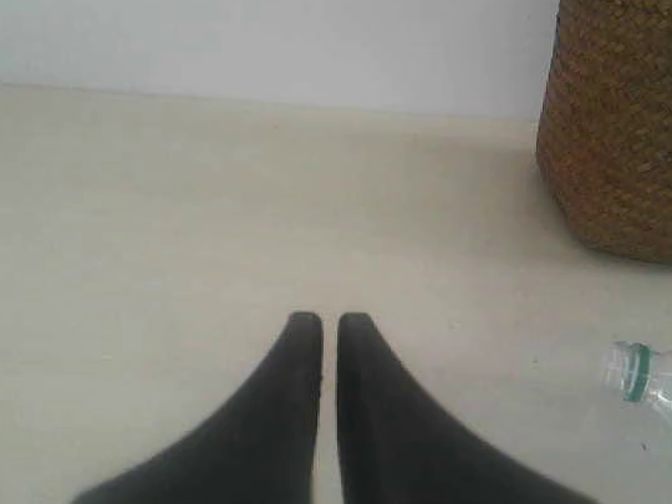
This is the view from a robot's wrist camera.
(1) Locate the basket with one point. If something is missing from the image, reply missing.
Solution: (646, 106)
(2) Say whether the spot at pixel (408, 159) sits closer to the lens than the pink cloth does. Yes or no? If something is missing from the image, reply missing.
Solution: missing
(3) Check whether the spot at pixel (387, 222) lies at a greater depth than the spot at pixel (502, 352). Yes or no?
Solution: Yes
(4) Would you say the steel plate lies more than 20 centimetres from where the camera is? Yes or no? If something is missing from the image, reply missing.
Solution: missing
